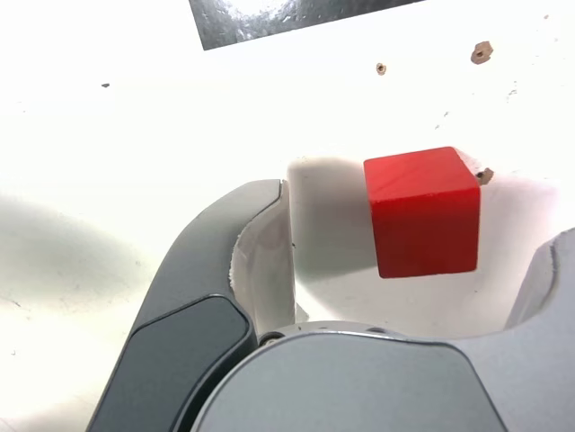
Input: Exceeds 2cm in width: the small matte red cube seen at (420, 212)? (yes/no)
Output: Yes
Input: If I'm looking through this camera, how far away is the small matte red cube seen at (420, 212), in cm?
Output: 13.2cm
